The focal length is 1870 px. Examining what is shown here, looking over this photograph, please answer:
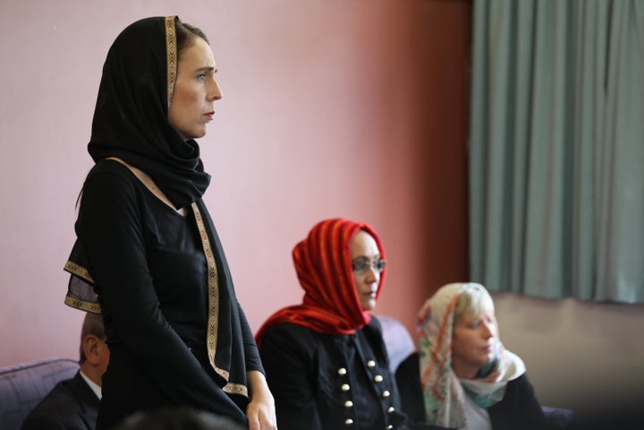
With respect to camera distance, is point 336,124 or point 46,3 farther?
point 336,124

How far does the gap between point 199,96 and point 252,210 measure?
11.9 feet

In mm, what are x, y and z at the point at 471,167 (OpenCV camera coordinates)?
(765, -244, 9523)

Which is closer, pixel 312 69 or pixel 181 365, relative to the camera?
pixel 181 365

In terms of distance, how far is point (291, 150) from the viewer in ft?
25.2

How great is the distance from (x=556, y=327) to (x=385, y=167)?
3.76 ft

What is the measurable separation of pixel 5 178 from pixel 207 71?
1.93 meters

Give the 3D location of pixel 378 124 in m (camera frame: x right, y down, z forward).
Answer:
(0.27, -0.42, 8.71)

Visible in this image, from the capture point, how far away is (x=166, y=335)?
3414 mm

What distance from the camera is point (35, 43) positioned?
5652 mm

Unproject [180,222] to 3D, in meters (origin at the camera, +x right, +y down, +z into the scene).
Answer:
(-0.28, 0.01, 3.67)

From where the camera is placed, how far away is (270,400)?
3.78m

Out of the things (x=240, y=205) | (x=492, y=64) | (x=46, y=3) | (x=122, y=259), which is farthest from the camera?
(x=492, y=64)

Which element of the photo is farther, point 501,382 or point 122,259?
point 501,382

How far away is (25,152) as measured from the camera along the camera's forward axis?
561 cm

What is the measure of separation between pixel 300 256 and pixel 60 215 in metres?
0.85

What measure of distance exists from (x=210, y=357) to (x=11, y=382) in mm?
1532

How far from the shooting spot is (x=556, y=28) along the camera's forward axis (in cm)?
870

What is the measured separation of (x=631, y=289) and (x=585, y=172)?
1.97 feet

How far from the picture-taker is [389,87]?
8.84 meters

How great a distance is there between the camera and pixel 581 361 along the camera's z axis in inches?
351

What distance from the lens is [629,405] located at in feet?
5.09

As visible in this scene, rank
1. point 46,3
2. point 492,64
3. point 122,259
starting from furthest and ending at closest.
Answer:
point 492,64
point 46,3
point 122,259
